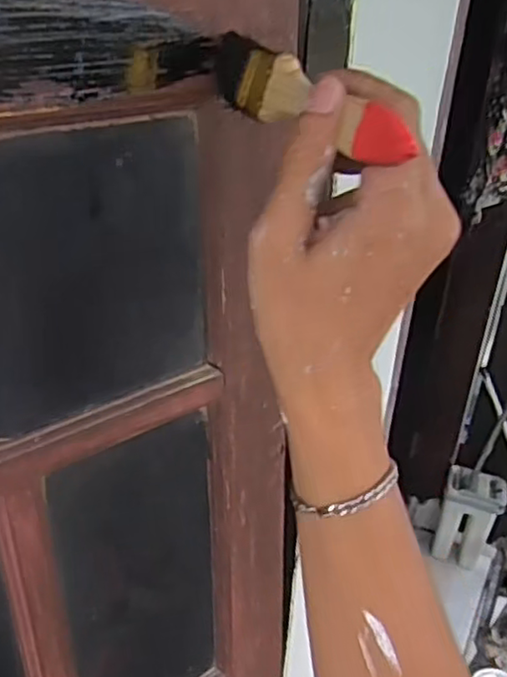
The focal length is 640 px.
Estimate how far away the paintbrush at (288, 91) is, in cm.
28.9
